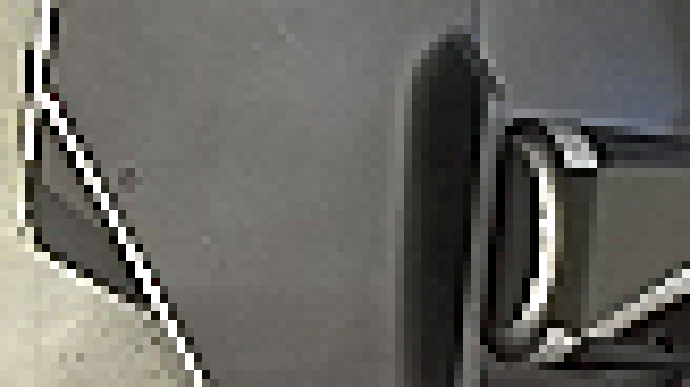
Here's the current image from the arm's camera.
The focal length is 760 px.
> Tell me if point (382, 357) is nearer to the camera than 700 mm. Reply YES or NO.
YES
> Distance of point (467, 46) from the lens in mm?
The estimated depth of point (467, 46) from the camera is 430 mm.
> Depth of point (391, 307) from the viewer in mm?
Point (391, 307) has a depth from the camera of 403 mm.
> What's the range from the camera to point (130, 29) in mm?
Point (130, 29) sits 400 mm from the camera.
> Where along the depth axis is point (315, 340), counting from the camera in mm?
From where the picture was taken, point (315, 340) is about 393 mm away.
